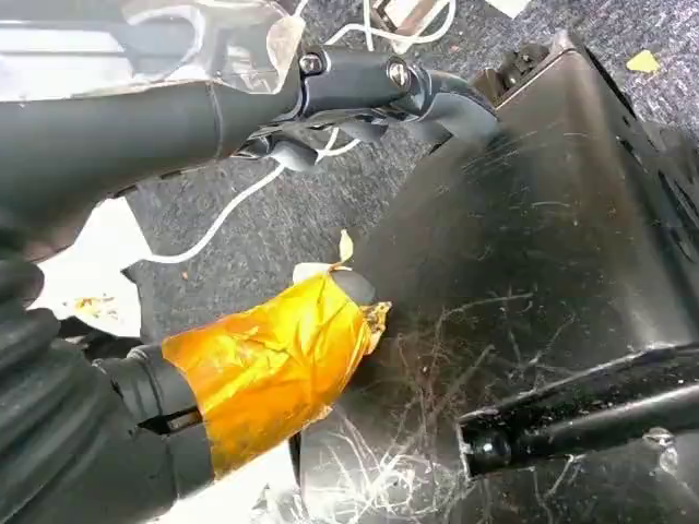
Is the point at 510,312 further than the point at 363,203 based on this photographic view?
No

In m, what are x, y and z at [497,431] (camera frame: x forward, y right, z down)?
(0.074, 0.024, 0.027)

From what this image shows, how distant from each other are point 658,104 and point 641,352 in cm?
61.6

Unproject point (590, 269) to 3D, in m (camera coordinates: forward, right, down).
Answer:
(0.069, 0.037, 0.001)

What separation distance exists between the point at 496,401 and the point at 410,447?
0.02 metres

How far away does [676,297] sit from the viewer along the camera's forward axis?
0.197 ft

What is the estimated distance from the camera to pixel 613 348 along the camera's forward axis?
6.0 cm

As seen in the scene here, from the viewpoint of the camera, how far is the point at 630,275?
64 mm

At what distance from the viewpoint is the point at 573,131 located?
0.307 feet

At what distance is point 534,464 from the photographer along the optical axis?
6.3cm

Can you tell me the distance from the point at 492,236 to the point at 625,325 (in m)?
0.04

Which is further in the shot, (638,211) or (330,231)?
(330,231)

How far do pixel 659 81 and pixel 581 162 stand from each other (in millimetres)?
587

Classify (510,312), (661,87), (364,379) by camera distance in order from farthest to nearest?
1. (661,87)
2. (364,379)
3. (510,312)

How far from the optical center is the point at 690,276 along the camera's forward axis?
65mm

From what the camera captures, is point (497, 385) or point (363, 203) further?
point (363, 203)

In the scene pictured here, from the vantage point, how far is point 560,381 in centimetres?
6.4

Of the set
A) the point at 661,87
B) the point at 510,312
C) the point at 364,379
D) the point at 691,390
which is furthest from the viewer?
the point at 661,87

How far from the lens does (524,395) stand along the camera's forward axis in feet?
0.22

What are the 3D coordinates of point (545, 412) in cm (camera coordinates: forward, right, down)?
(6.8, 2.9, 2.3)

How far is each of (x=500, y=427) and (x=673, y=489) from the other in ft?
0.09

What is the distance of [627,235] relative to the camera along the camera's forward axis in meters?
0.07

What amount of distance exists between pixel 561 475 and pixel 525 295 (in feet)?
0.09
